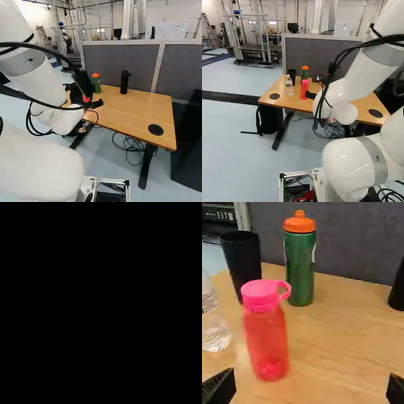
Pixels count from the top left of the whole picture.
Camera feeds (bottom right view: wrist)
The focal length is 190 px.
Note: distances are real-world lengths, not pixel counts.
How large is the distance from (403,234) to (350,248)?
0.16 meters

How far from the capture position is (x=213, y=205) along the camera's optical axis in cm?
284.4

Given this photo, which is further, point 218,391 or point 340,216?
point 340,216

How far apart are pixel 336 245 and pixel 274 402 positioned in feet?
1.80

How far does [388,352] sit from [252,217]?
0.66m

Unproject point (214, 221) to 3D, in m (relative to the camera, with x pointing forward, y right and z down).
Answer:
(2.966, -1.237, -1.126)

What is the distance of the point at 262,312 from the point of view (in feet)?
0.88

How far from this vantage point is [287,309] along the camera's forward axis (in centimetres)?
53.1

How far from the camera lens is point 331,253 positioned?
0.71 m

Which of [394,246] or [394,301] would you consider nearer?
[394,301]

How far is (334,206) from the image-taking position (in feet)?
2.09

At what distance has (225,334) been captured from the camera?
410 mm

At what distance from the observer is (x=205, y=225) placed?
304.9 cm

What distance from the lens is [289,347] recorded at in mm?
413

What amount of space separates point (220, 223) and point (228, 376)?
3.22m

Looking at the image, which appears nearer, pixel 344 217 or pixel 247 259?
pixel 247 259

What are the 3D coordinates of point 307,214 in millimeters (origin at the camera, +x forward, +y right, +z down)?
(680, 15, -282)
